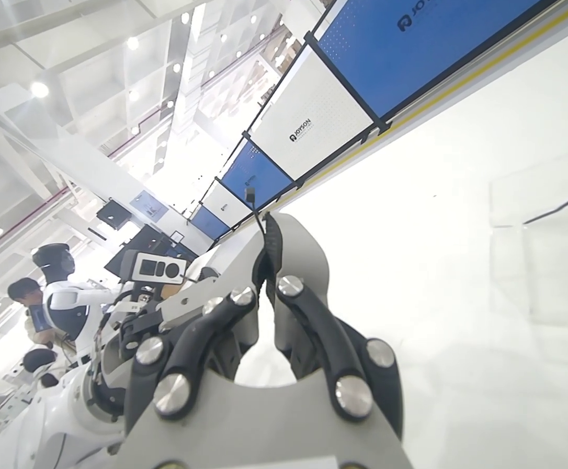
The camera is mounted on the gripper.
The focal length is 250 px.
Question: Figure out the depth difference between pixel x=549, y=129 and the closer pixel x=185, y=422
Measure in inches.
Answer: 7.1 in, approximately.

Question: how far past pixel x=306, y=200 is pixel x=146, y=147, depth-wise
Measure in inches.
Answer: Looks like 190.8 in.

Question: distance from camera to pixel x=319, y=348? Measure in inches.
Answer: The camera is 2.8 in from pixel x=319, y=348.

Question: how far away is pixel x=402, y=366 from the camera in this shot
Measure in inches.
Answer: Pixel x=402, y=366 sits about 7.4 in away.

